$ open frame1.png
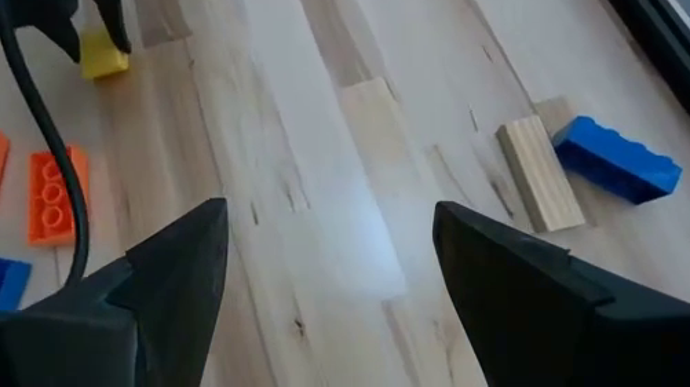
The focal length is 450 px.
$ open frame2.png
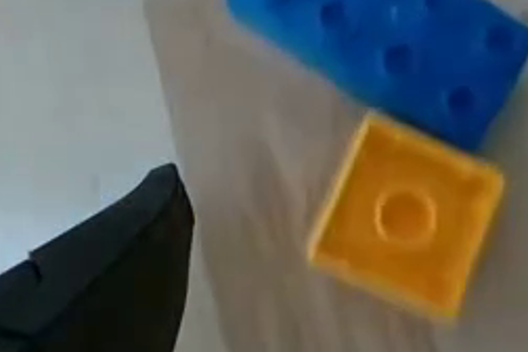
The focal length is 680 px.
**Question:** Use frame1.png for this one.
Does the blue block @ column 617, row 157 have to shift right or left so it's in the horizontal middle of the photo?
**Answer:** left

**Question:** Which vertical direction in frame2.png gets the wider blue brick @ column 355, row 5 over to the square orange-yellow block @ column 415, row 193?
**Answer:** down

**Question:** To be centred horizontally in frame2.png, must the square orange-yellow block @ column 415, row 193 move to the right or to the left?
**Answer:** left

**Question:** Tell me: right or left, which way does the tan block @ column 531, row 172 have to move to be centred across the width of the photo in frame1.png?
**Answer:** left

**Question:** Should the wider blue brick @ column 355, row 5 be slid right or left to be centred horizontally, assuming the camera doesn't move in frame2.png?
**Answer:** left

